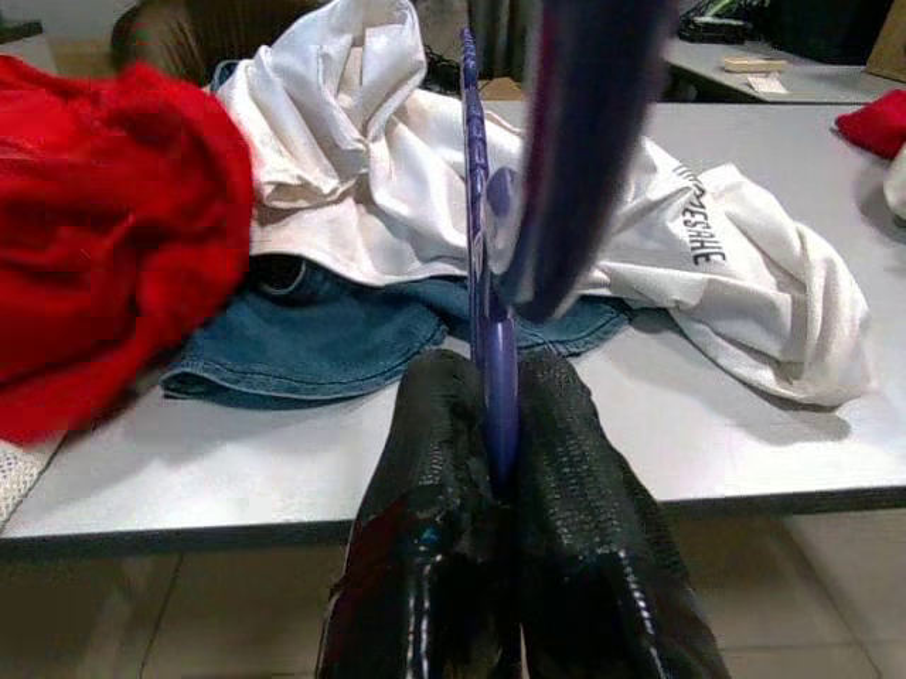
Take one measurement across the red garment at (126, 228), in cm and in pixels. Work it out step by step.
Actual span ≈ 15.1 cm
Edge pixels: (126, 72), (126, 385)
Span in the image = 385 - 72 = 313 px
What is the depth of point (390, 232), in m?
0.35
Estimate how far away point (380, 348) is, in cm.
30.6
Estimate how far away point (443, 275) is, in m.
0.34
